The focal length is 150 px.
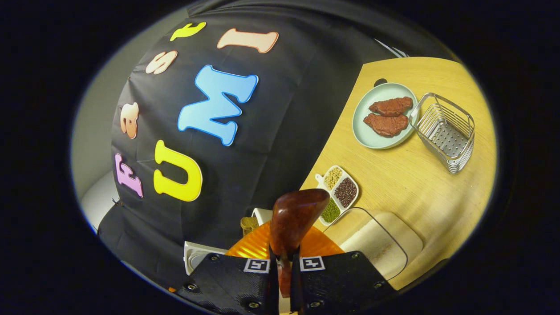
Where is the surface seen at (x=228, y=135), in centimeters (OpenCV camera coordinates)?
(-20.9, -10.0, 55.1)

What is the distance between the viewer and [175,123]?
1.665ft

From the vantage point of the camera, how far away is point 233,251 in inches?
3.00

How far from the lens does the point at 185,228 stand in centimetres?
65.3

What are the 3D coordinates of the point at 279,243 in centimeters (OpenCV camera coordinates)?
(-0.1, 6.3, 7.8)

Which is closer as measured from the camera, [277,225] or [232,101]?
[277,225]

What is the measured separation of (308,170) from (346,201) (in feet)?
1.051

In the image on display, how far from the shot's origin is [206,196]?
619 millimetres

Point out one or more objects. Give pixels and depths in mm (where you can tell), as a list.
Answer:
- clear rice tray (379, 245)
- pale green plate (366, 130): 326 mm
- wooden table (424, 183)
- wire chopstick holder (444, 132)
- dark wooden spoon (299, 214): 70 mm

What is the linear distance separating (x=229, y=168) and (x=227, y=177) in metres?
0.051

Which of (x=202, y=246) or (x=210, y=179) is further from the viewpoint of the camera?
(x=210, y=179)

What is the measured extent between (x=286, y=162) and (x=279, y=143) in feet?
0.307

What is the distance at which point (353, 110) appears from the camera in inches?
16.40

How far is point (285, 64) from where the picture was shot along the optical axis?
0.466m

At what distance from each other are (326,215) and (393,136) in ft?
0.943

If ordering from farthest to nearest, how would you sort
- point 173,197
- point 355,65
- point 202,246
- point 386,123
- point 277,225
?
1. point 173,197
2. point 355,65
3. point 202,246
4. point 386,123
5. point 277,225

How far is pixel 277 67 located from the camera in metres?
0.472

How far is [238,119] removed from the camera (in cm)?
53.4
